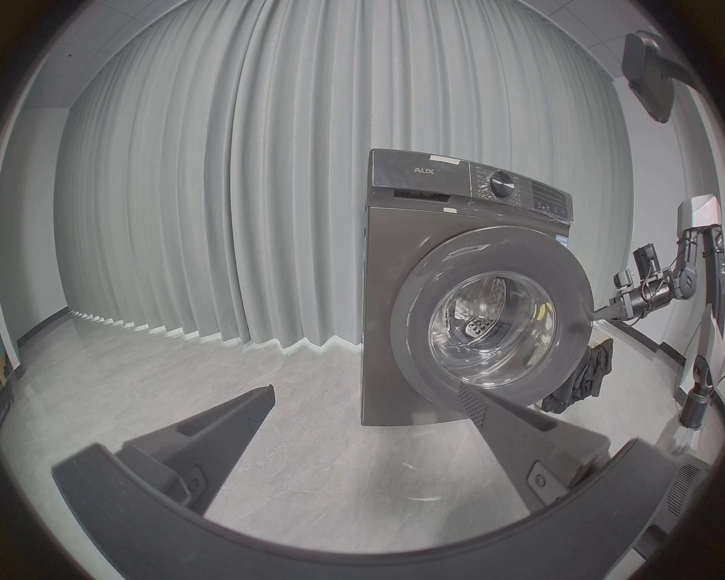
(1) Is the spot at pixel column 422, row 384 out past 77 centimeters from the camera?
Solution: Nope.
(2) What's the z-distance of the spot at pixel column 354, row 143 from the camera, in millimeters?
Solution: 752 millimeters.
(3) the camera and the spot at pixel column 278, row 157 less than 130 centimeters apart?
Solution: Yep.
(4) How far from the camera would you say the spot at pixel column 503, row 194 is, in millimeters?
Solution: 347 millimeters.
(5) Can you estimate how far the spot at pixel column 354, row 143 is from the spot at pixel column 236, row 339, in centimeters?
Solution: 125.6 centimeters.
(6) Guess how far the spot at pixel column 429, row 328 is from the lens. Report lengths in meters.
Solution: 0.454 meters.
